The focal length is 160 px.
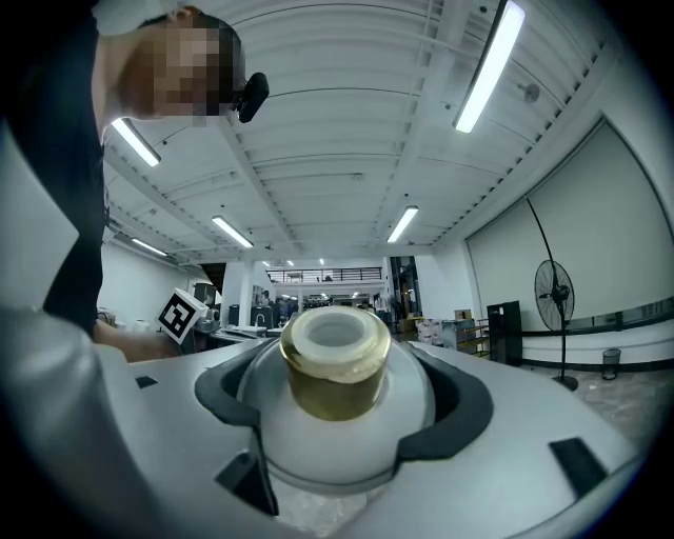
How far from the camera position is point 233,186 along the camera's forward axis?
1.955 m

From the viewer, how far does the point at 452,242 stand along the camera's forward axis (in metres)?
3.487

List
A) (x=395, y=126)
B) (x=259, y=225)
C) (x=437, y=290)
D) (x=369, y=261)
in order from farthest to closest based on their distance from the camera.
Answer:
1. (x=369, y=261)
2. (x=437, y=290)
3. (x=259, y=225)
4. (x=395, y=126)

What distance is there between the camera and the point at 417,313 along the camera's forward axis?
5.413m

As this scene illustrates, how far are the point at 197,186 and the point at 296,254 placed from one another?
9.327 feet

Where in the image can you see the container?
[335,416]

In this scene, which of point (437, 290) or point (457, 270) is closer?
point (457, 270)

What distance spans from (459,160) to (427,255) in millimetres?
3257

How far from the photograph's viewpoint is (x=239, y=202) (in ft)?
7.624

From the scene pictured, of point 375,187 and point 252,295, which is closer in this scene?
point 375,187

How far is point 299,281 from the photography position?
532.9cm

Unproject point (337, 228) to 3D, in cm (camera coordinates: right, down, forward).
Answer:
(-2.8, -76.6, 342.4)

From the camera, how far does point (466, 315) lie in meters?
2.899

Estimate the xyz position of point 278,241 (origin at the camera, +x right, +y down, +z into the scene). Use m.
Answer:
(-1.515, -0.566, 3.850)

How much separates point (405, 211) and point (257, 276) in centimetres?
464.0

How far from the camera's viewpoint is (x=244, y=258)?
4.245 m

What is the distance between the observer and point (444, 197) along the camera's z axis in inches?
92.23

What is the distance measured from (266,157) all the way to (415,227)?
125.59 inches
